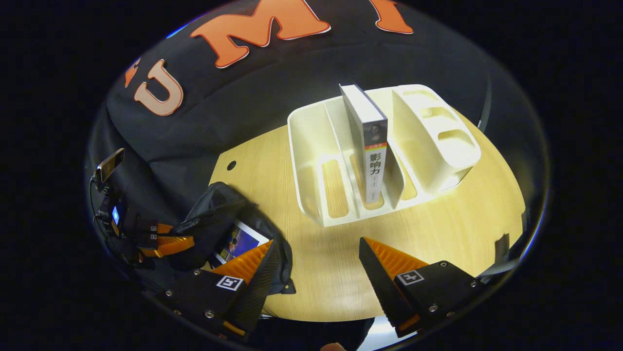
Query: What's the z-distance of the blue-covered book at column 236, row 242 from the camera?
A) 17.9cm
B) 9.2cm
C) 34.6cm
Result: C
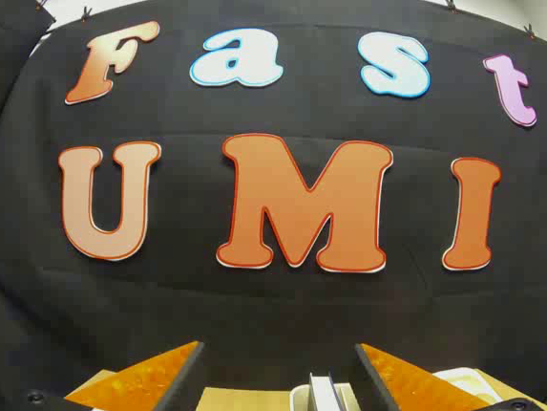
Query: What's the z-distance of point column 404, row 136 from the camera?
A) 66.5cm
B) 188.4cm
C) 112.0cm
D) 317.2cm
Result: A
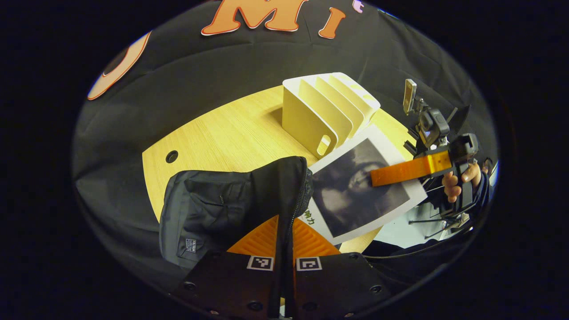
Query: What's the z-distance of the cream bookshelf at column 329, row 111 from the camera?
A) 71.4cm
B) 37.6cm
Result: B
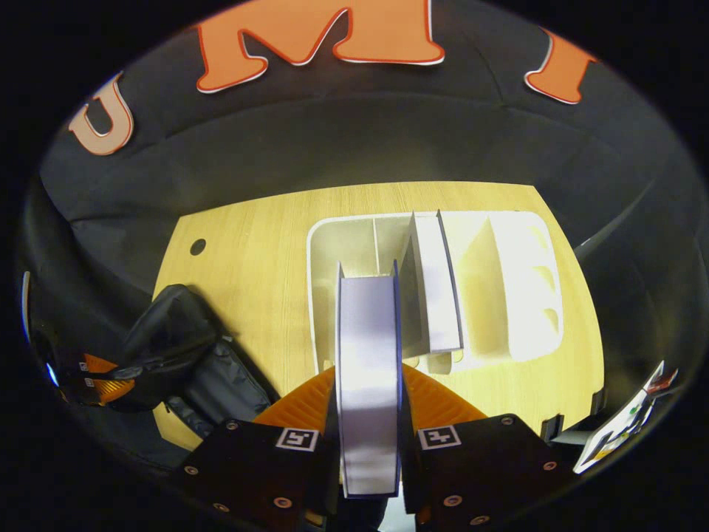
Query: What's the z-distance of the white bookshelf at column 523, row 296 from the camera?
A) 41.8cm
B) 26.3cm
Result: B
